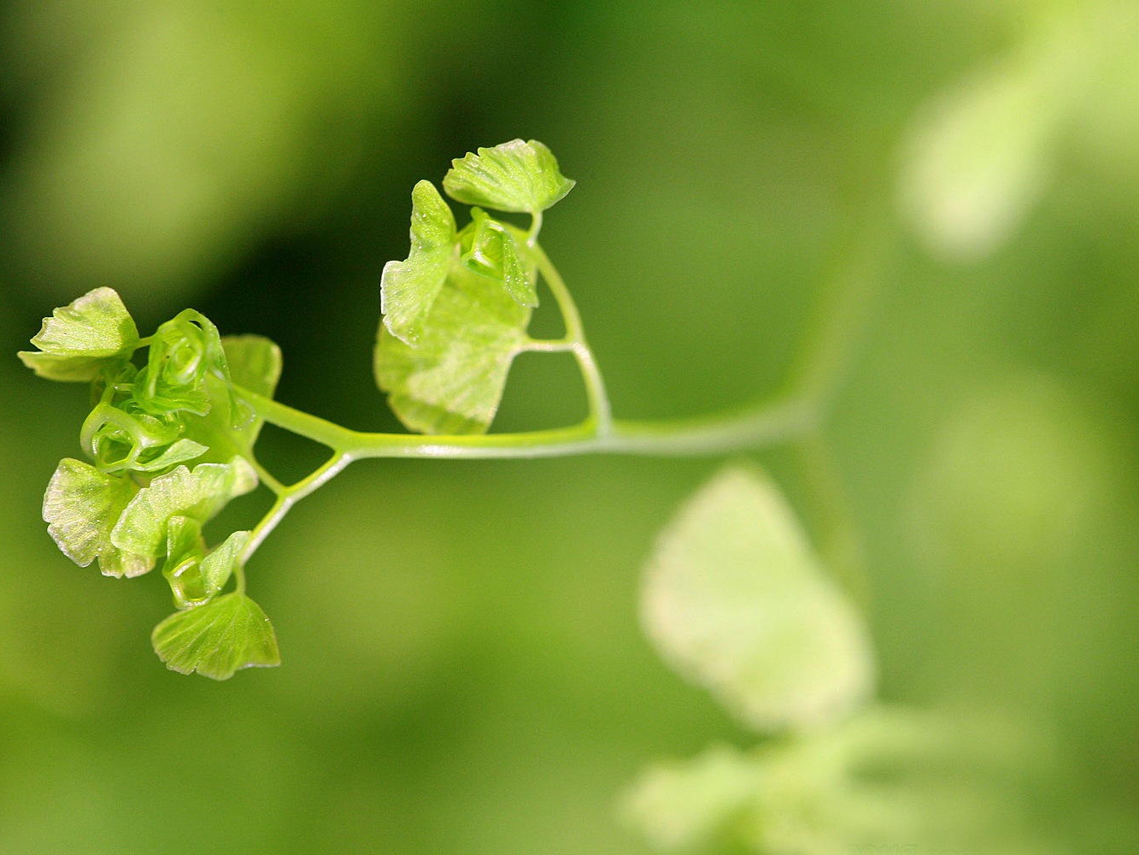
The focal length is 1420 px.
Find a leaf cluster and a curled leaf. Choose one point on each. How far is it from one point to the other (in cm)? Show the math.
Leaf cluster: at (163, 467), depth ≈ 6.0 cm
Curled leaf: at (453, 358), depth ≈ 6.7 cm
Offset across the image ≈ 1.3 cm
Depth offset = 6.7 - 6.0 = 0.7 cm
Total distance = √(offset across the image² + depth offset²) = √(1.3² + 0.7²) = 1.5 cm
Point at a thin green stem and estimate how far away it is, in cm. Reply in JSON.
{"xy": [574, 335], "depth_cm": 6.9}
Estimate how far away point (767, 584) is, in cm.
9.3
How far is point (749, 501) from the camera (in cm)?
9.3
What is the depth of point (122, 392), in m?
0.059
